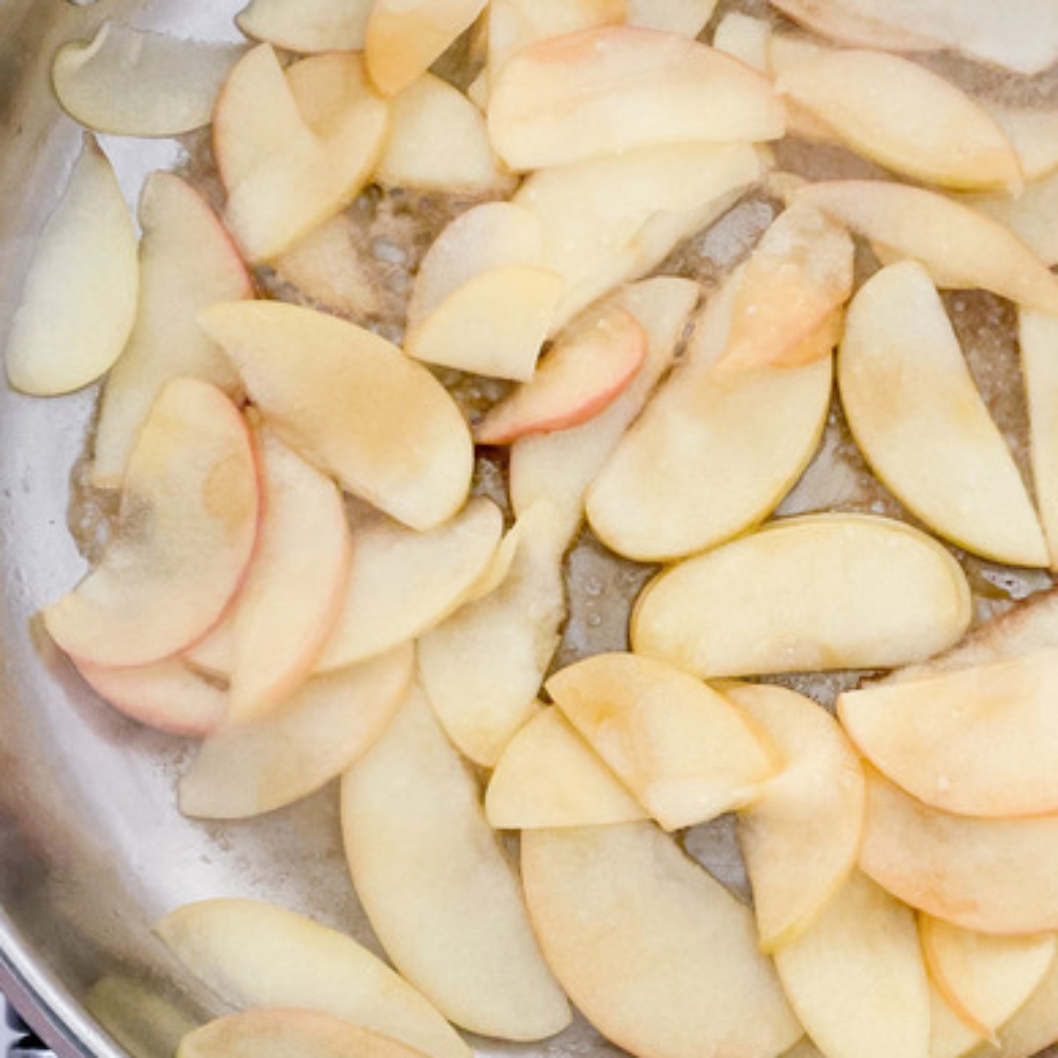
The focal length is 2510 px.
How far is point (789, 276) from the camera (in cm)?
45.5
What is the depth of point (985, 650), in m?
0.449
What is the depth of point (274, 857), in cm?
45.3
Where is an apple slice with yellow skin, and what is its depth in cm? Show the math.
Position in the image: (443, 884)
Edges: (380, 737), (514, 1040)
Size in pixels = √((514 − 380)² + (1040 − 737)²) = 331 px
Physical size ≈ 5.8 cm
Depth = focal length × physical size / size in pixels = 2510 × 5.8 / 331 = 44.0 cm
